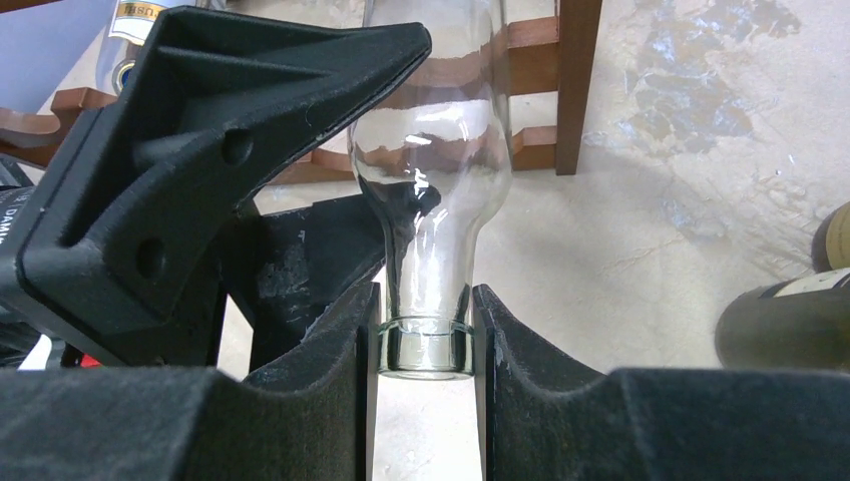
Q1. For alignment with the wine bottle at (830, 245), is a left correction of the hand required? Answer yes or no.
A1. No

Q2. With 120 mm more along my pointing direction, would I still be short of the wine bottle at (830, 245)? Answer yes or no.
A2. No

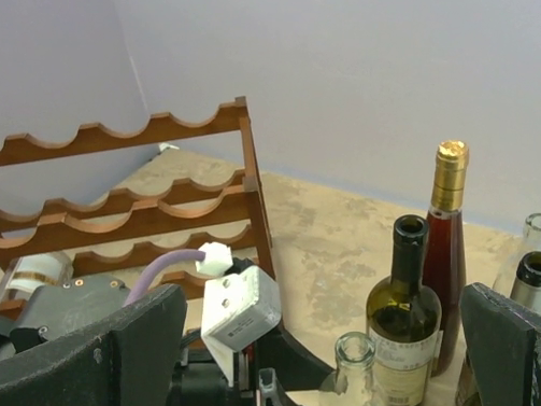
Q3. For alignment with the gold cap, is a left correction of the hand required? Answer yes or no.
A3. No

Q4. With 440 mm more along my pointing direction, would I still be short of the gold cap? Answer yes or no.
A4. No

